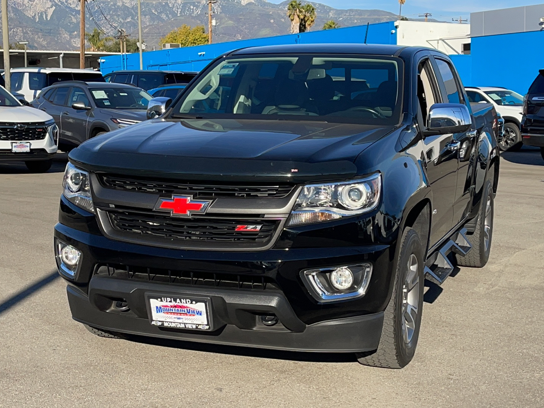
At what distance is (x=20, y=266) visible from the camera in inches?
266

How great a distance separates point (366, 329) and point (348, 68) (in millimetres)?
2186

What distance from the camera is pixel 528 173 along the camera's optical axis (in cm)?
1494

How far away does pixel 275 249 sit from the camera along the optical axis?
3.76 metres

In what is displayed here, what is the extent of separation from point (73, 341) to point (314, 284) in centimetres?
185

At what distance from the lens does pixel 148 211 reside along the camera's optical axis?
155 inches

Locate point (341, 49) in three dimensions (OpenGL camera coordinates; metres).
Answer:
(0.50, 1.12, -5.70)

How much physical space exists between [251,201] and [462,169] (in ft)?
8.80

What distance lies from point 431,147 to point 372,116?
0.44 metres

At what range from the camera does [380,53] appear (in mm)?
5530

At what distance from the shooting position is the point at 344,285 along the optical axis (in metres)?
3.81

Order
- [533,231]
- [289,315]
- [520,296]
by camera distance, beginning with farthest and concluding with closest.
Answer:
1. [533,231]
2. [520,296]
3. [289,315]

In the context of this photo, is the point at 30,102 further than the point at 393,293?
Yes

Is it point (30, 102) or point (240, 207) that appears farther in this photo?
point (30, 102)

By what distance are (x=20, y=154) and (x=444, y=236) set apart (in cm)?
957

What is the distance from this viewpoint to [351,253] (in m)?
3.76

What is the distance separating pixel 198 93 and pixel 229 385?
7.77 feet

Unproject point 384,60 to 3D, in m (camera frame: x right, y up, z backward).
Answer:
(0.78, 1.00, -5.45)

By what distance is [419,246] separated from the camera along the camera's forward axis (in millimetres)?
4500

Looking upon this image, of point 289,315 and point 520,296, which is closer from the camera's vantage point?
point 289,315

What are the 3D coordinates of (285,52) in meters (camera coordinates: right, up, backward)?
(0.10, 1.10, -5.68)

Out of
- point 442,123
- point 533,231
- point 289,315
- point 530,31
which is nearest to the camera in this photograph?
point 289,315

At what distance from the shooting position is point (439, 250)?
18.4ft
